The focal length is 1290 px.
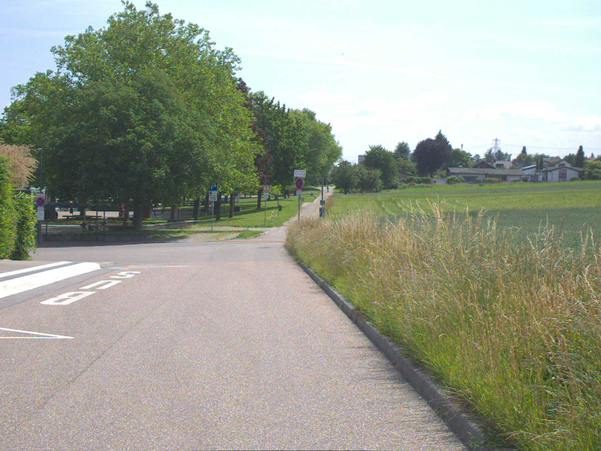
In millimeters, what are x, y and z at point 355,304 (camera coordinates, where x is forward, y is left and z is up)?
(20116, -865, -1218)

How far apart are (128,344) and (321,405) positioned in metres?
5.03

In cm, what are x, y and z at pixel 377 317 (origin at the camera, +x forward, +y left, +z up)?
(1676, -100, -119)

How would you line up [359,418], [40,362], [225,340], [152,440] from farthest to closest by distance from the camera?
[225,340] > [40,362] > [359,418] > [152,440]

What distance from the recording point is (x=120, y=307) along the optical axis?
20.8m

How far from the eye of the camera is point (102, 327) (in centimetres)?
1679

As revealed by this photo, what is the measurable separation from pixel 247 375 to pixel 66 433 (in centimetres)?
341

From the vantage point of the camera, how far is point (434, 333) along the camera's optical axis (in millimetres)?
11300

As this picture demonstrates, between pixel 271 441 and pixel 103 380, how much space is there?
11.1ft

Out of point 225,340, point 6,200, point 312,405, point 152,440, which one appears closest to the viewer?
point 152,440

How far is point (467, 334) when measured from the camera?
33.8 feet

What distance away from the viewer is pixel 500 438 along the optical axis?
25.8 feet

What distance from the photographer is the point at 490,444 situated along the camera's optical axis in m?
7.74

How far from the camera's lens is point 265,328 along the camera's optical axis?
16953mm

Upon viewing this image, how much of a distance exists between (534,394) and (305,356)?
6.53 metres

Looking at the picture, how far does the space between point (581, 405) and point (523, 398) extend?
0.82 m

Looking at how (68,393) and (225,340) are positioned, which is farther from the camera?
(225,340)

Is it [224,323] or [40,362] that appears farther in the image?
[224,323]

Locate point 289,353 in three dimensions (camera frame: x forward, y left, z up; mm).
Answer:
(13688, 115, -1355)

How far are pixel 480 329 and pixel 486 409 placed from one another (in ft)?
2.88

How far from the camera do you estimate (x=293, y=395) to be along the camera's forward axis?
1053 centimetres

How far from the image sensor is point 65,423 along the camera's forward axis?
9.07m

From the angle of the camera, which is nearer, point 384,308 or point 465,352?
point 465,352
